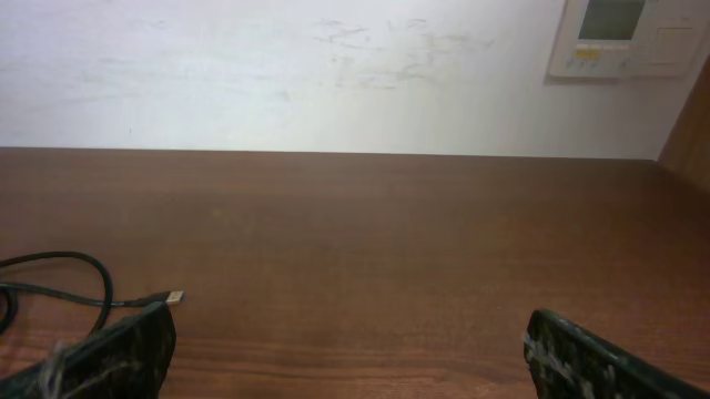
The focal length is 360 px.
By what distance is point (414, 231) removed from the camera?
1.396 feet

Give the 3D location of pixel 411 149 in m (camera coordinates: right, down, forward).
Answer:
(0.101, -0.084, 0.618)

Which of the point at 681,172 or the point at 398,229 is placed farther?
the point at 681,172

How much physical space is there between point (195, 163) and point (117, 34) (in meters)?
0.216

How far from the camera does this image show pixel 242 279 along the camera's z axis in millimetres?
348

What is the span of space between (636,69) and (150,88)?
29.82 inches

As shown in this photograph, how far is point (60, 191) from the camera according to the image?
48.9 cm

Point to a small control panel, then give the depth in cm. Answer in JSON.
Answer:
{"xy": [627, 36], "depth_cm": 52.3}

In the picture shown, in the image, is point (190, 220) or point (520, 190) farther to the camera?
point (520, 190)

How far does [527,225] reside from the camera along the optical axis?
1.445 feet

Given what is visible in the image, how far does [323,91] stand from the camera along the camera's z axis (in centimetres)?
57.0

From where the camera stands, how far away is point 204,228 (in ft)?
1.381

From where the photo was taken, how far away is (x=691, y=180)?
0.566 m

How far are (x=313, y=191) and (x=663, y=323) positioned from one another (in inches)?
15.65

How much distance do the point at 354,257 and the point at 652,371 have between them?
1.061 feet

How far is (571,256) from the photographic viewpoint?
39.0 centimetres

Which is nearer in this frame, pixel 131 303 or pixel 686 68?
pixel 131 303

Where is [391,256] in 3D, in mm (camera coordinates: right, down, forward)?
(42, 62, 383)

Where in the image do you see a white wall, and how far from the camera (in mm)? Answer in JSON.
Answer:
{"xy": [332, 67], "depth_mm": 551}
